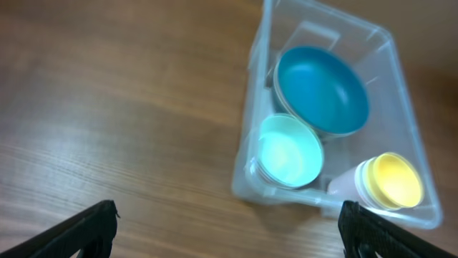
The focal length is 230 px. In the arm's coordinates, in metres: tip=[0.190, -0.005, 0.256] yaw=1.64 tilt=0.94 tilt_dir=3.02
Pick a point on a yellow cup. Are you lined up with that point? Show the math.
Yellow cup: at (393, 180)
Going straight down, the gripper lands at: (179, 234)
Offset right in the picture ≈ 0.279 m
Offset up in the picture ≈ 0.070 m
Picture right, in the arm's axes = (cos(yaw), sin(yaw)) = (cos(1.64), sin(1.64)) = (-0.069, 0.998)
Picture up, in the arm's axes = (-sin(yaw), cos(yaw)) = (-0.998, -0.069)
Move = offset right × picture right + offset up × picture up = 0.279 × (-0.069, 0.998) + 0.070 × (-0.998, -0.069) = (-0.089, 0.274) m
New position = tip + move = (0.190, -0.005) + (-0.089, 0.274) = (0.101, 0.269) m
Distance to move = √((-0.089)² + 0.274²) = 0.288 m
Lined up (within 0.02 m)? 0.288 ≥ 0.02, so no
